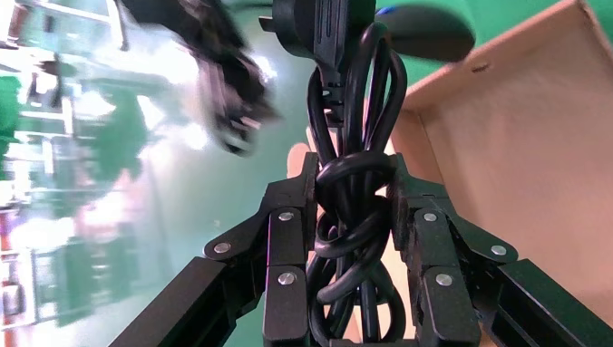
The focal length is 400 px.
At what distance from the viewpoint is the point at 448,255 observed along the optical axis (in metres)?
0.10

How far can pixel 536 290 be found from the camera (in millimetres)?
93

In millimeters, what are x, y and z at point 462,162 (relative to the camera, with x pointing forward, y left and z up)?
(381, -155, 11)

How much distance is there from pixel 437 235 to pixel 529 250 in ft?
0.93

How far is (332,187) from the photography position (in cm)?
14.4

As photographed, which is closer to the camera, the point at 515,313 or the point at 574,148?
the point at 515,313

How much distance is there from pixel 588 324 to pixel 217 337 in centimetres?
8.8

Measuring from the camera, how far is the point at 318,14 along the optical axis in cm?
14.0

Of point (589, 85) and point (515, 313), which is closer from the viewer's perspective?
point (515, 313)

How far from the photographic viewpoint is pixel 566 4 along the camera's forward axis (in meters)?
0.28

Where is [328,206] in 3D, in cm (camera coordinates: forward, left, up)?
(14.9, -0.9, -1.2)

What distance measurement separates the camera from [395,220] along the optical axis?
13.9 cm

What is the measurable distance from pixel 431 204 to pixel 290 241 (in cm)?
4.9

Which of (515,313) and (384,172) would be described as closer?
(515,313)

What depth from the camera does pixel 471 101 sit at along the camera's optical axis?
375mm

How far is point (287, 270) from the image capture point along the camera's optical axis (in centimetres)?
10.0

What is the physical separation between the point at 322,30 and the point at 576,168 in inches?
10.97

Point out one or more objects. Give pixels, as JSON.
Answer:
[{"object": "cord", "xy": [354, 204]}]
